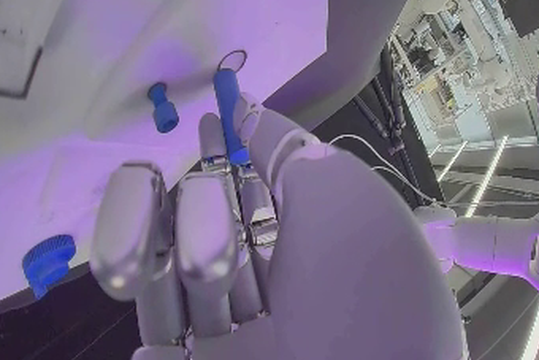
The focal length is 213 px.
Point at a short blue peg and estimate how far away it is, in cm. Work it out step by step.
Location: (162, 107)
Edges: (157, 82), (169, 130)
Span in the image = sqrt((169 - 157)**2 + (130 - 82)**2) = 49 px
Real span ~ 2.4 cm
Depth = focal length * real span / span in the image = 213 * 2.4 / 49 = 10.4 cm
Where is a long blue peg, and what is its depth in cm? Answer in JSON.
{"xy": [227, 114], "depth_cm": 12.5}
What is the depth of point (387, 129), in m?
0.658
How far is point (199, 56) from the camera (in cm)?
10.5
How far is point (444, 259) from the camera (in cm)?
37.7
